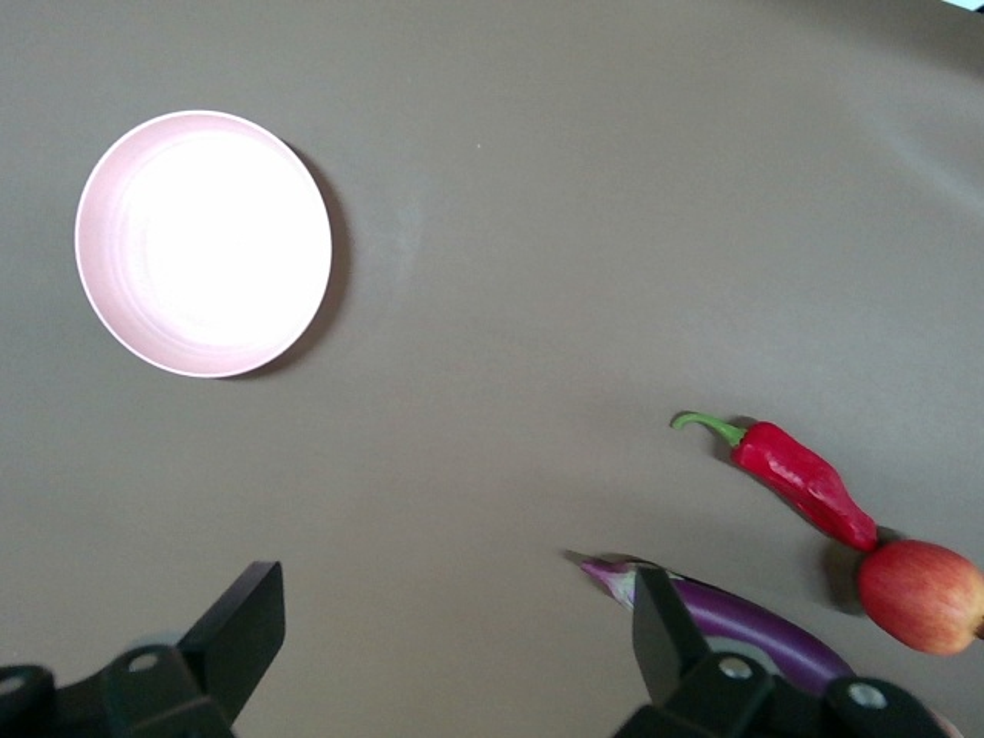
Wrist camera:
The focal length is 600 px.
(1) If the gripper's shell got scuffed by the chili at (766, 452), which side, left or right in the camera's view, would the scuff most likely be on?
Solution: right
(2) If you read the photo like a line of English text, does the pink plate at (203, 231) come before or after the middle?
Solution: before
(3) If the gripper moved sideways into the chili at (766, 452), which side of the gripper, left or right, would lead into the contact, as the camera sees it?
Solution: right
